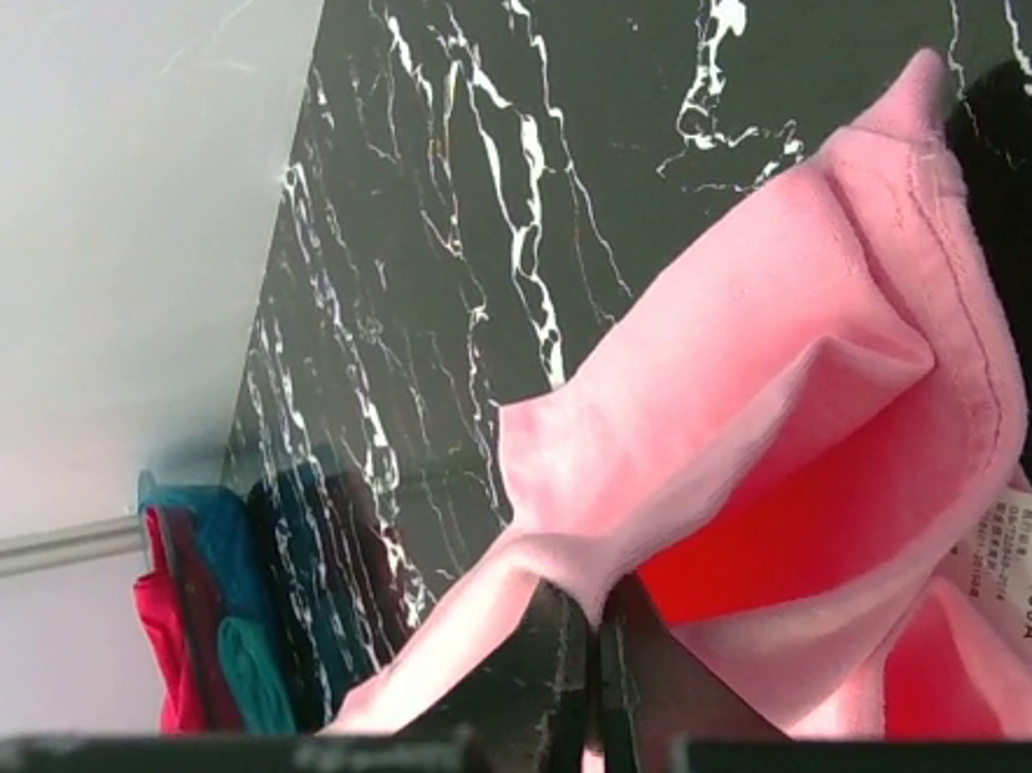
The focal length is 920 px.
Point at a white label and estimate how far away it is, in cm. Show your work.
Location: (1019, 563)
Endpoints: (998, 630), (1029, 493)
Apparent size = √((1029 − 998)² + (630 − 493)²) = 140 px
Physical size ≈ 2.5 cm
Depth = focal length × physical size ÷ apparent size = 920 × 2.5 ÷ 140 = 16.4 cm
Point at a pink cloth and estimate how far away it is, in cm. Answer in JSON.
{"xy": [778, 442], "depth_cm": 16.6}
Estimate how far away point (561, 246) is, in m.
0.287
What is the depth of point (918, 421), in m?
0.166
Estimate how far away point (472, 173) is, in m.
0.332
